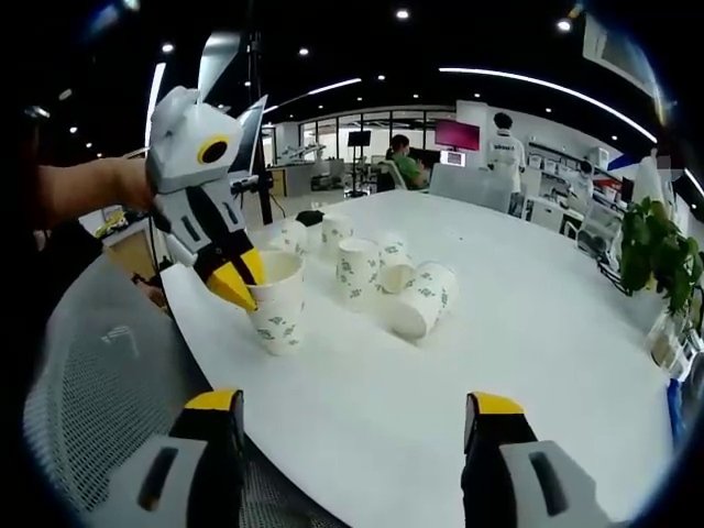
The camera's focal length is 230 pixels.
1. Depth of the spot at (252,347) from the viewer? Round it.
Somewhere near 26 centimeters.
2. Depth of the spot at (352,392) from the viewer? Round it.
Somewhere near 21 centimeters.
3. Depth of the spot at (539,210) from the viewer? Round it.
Somewhere near 188 centimeters.
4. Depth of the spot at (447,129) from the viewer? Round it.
Somewhere near 229 centimeters.
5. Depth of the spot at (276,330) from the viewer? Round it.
Somewhere near 22 centimeters.
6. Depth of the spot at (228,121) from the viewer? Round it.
Somewhere near 13 centimeters.
